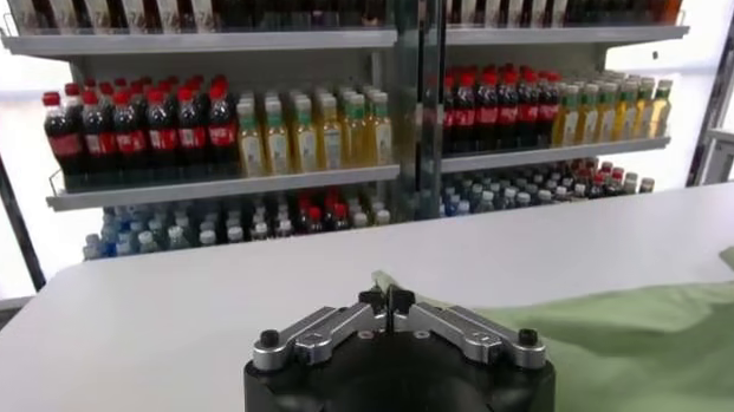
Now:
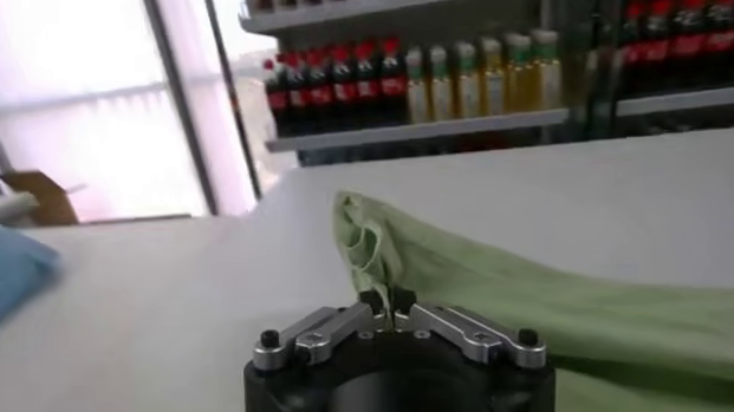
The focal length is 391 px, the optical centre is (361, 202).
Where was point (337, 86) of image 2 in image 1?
[152, 133]
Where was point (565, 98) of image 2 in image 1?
[396, 155]
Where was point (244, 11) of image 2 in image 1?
[9, 26]
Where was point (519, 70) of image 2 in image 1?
[354, 126]
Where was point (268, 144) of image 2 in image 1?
[53, 200]
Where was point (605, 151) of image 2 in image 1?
[445, 233]
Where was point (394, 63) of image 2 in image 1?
[222, 110]
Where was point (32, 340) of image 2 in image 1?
out of view
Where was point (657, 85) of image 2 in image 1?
[469, 147]
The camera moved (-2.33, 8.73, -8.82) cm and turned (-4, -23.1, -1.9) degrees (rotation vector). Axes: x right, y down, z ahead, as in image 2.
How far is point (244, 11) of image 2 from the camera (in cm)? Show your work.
Match in image 1: (9, 26)
Lens distortion: small
With the camera's turn undone = (9, 26) rotated by (4, 23.1, 1.9) degrees = (226, 27)
Disparity in x = 226 − 244 = -18 px
Pixels from centre = 226 − 361 = -135 px
Depth = (focal length × move right − pixels from centre × move ahead) / disparity = (391 × (-2.33) − (-135) × (-8.82)) / (-18) = (-911.03 − 1190.7) / (-18) = -2101.73 / (-18) = 116.8 cm
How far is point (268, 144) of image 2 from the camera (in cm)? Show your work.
Match in image 1: (53, 200)
Lens distortion: small
With the camera's turn undone = (53, 200) rotated by (4, 23.1, 1.9) degrees = (255, 169)
Disparity in y = 169 − 144 = 25 px
Pixels from centre = 169 − 202 = -33 px
Depth = (focal length × move down − pixels from centre × move ahead) / disparity = (391 × 8.73 − (-33) × (-8.82)) / 25 = (3413.43 − 291.06) / 25 = 3122.37 / 25 = 124.9 cm
